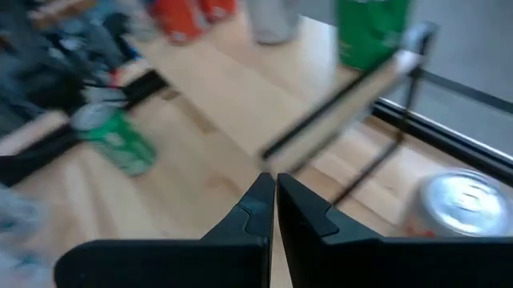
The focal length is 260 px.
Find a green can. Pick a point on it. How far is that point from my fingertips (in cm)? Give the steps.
Where the fingertips would meet: pixel (280, 185), depth ≈ 10.9 cm
Green can: pixel (100, 123), depth ≈ 35.2 cm
Forward = object depth − fingertip depth = 35.2 − 10.9 = 24.3 cm
Right of the fingertips ≈ -22.0 cm
Down from the fingertips ≈ -4.3 cm
Total distance = √(forward² + right² + down²) = √(24.3² + (-22.0)² + (-4.3)²) = 33.1 cm
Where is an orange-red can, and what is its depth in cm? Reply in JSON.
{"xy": [179, 15], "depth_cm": 34.6}
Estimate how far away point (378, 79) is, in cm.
22.3
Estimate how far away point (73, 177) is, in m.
0.475
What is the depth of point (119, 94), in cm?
56.5
